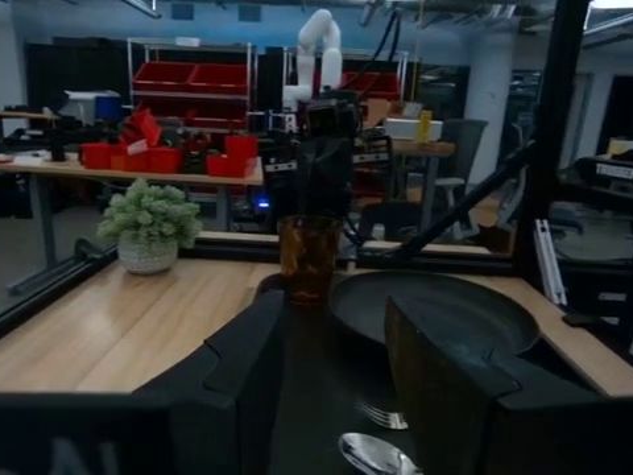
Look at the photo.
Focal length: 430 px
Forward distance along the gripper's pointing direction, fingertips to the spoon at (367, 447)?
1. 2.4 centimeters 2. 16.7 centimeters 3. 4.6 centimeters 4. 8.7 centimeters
2
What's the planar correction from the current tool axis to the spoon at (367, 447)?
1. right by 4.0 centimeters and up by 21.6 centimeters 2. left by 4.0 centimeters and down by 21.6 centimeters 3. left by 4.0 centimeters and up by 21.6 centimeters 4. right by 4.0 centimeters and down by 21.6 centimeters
4
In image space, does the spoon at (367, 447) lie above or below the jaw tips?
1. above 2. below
2
